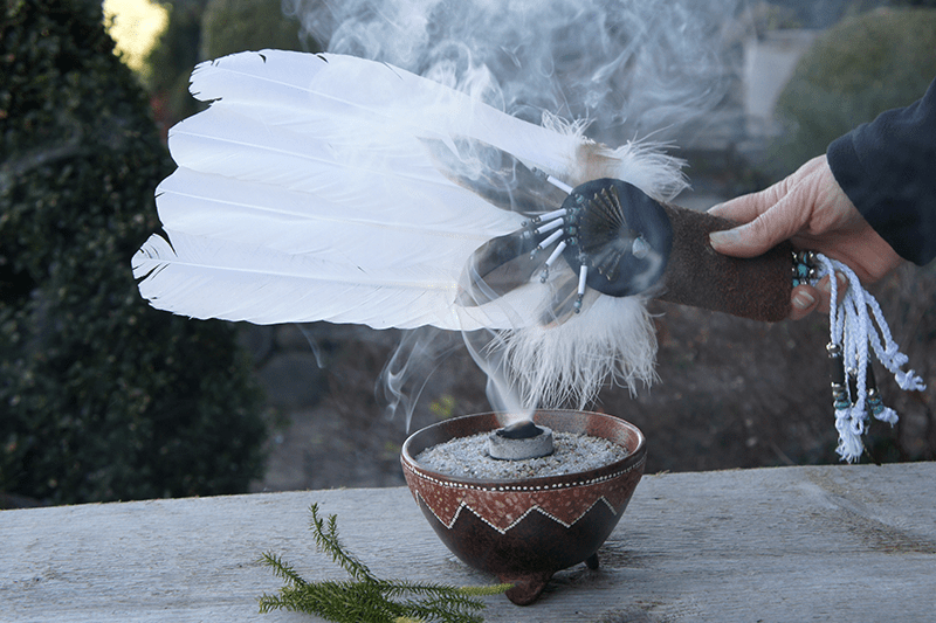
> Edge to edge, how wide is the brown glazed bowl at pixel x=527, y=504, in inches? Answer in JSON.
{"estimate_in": 4.3}
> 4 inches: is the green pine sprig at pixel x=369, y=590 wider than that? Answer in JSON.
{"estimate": false}
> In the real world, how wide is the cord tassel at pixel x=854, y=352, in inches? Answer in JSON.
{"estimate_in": 1.5}
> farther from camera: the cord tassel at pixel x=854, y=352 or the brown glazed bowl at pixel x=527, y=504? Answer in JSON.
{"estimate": "cord tassel"}
